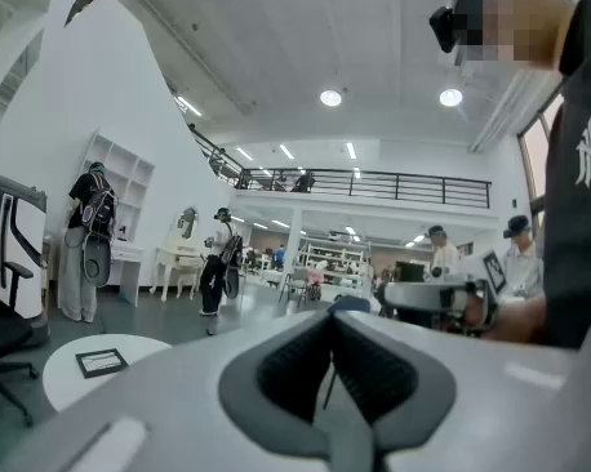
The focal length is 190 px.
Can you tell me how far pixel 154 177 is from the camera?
8.427ft

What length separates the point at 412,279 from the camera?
211.7 cm

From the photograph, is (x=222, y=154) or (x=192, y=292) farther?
(x=222, y=154)

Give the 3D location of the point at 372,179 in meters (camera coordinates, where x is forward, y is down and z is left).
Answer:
(5.098, -1.596, -2.172)

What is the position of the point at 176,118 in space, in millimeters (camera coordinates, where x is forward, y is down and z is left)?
(2651, -1841, 2009)

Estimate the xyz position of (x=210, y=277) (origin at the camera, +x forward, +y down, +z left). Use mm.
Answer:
(2818, 624, 1244)

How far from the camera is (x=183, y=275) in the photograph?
3.19 m

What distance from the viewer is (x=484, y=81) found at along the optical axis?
246.7cm

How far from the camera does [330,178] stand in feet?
19.29

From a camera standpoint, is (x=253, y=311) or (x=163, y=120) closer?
(x=163, y=120)

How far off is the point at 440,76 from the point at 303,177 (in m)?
4.91

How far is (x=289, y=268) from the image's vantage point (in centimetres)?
531.7

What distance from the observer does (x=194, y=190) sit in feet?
11.19

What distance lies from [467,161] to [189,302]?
23.846 feet

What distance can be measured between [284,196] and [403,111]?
4473 mm

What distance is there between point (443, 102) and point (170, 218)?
588.8 cm

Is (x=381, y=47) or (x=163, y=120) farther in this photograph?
(x=381, y=47)

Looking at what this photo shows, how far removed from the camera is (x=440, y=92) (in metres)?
3.44

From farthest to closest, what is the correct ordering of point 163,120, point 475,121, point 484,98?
point 475,121 → point 484,98 → point 163,120

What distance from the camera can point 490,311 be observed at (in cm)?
16.1

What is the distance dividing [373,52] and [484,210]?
4.79 m

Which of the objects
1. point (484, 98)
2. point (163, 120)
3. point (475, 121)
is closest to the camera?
point (163, 120)

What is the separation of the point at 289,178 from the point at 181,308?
518.7cm
